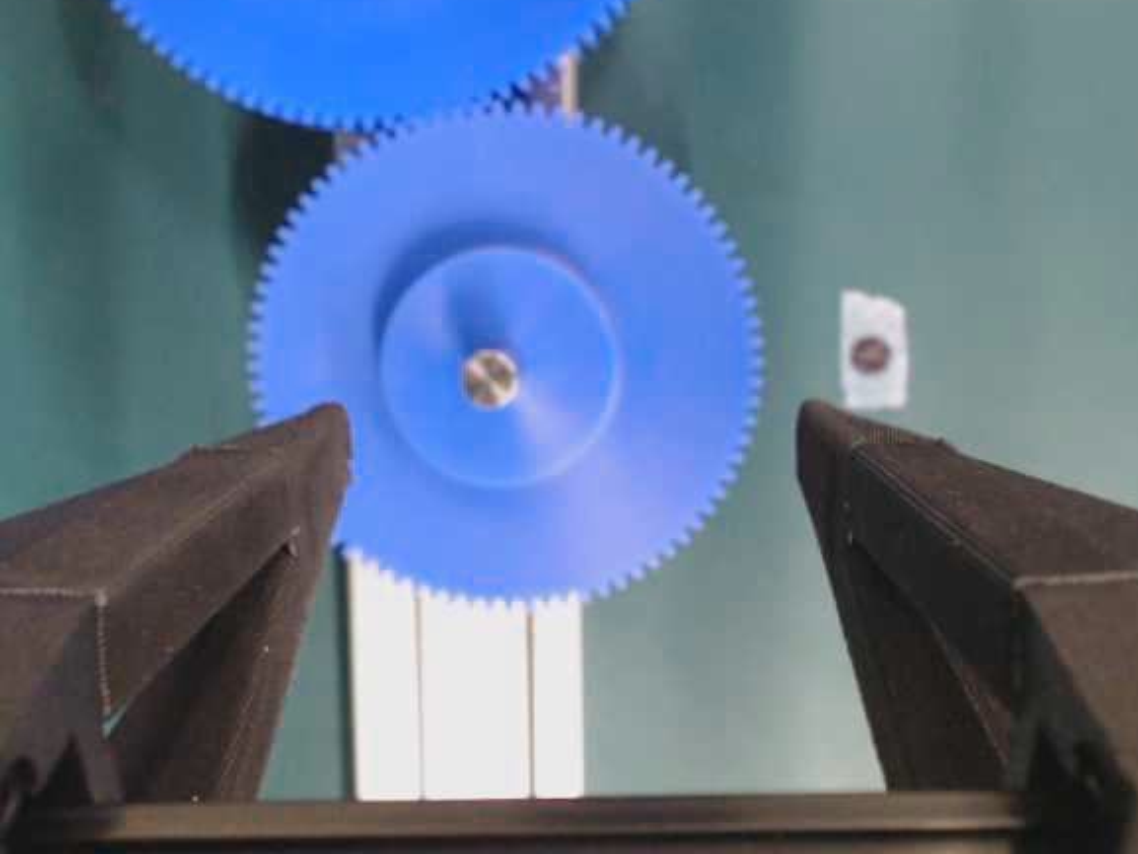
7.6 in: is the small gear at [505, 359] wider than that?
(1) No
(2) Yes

1

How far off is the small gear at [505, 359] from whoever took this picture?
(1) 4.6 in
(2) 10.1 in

2

